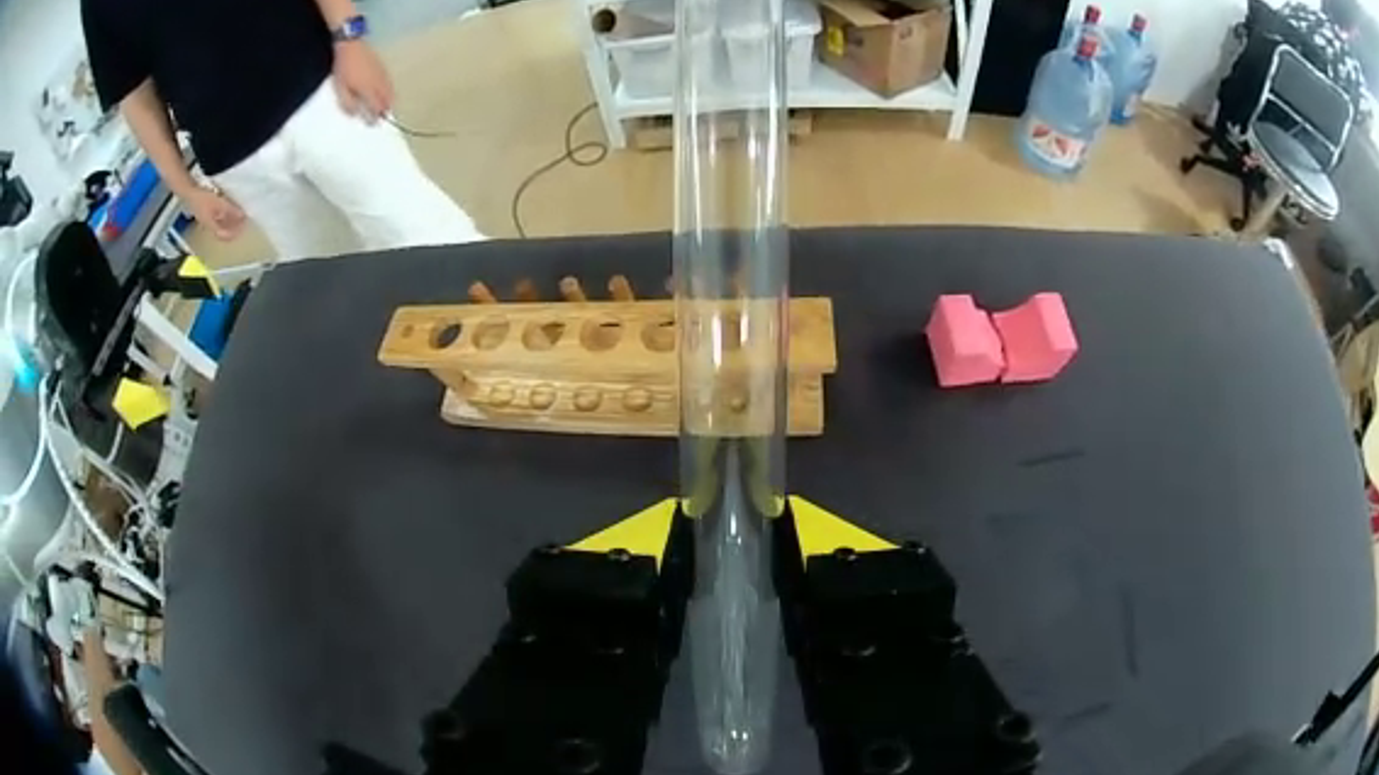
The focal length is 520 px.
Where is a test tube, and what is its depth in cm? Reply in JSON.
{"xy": [727, 247], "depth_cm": 8.8}
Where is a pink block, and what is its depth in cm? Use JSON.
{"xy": [1036, 332], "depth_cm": 27.3}
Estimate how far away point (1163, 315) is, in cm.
31.2
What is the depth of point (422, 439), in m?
0.290
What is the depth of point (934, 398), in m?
0.292
